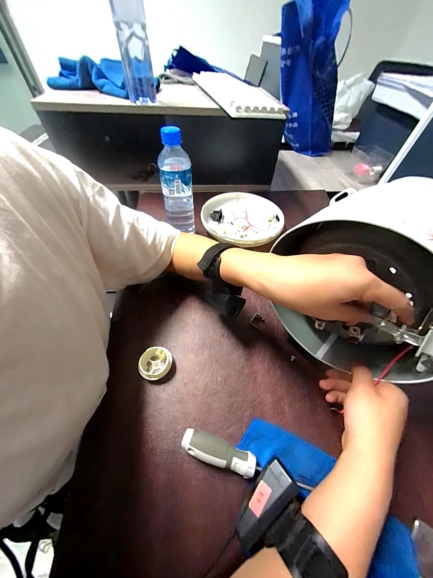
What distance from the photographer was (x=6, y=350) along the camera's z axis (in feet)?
0.496

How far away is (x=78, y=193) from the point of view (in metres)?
0.235

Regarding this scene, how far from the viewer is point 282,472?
0.201 meters

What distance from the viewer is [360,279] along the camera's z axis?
0.179m

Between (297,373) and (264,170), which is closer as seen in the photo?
(297,373)

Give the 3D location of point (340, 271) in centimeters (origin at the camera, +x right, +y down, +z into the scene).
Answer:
(11.5, -1.6, 18.9)

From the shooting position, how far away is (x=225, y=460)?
229 mm

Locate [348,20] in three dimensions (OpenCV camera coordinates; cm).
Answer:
(39.7, -80.7, 61.3)

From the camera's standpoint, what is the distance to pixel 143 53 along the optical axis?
439 mm

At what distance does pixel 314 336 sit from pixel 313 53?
3.152 feet

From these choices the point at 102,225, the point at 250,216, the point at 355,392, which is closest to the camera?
the point at 355,392

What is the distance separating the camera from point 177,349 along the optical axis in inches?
13.16

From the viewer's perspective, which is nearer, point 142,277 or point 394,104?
point 142,277

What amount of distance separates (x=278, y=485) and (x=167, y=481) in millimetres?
129

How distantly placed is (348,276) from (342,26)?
95.7cm

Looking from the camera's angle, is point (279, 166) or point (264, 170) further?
point (279, 166)

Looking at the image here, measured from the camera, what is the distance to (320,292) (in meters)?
0.192

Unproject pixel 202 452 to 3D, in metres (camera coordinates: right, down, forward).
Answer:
(-0.016, 0.187, 0.233)

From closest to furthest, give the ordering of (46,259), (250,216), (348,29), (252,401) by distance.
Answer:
(46,259) < (252,401) < (250,216) < (348,29)

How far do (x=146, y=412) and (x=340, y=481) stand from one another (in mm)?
231

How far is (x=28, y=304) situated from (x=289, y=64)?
3.435 ft

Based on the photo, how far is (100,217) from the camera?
25.7 centimetres

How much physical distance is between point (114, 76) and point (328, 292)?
74.7cm
